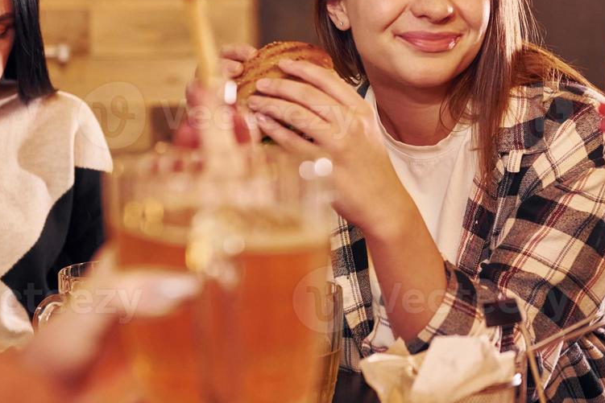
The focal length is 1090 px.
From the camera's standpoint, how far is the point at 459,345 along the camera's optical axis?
1.01 m

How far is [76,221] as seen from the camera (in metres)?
2.30

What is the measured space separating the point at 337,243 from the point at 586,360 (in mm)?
441

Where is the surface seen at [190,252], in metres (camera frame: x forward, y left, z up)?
(0.55, 0.06, -0.03)

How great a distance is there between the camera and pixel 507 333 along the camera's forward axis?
1.32 m

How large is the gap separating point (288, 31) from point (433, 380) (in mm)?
3465

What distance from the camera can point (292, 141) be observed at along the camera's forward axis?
1356 millimetres

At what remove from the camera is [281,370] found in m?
0.58

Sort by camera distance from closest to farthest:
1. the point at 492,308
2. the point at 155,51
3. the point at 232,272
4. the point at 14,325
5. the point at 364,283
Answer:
1. the point at 232,272
2. the point at 492,308
3. the point at 364,283
4. the point at 14,325
5. the point at 155,51

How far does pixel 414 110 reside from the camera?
1.93m

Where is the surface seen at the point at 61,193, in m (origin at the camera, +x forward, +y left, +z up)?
(2.27, 0.49, 0.02)

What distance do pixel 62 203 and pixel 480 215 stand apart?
0.94m

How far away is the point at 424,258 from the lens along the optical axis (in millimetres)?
1388

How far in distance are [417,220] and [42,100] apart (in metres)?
1.18

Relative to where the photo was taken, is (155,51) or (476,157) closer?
(476,157)

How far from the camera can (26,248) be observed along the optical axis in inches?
86.5

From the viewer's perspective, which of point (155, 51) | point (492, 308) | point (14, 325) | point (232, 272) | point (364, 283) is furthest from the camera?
point (155, 51)

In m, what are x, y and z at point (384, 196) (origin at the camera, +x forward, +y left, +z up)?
(1.37, -0.10, 0.01)

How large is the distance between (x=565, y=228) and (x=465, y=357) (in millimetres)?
581

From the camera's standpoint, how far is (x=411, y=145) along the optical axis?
1918 millimetres

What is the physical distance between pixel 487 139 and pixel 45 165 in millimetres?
984

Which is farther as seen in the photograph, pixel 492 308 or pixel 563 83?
pixel 563 83
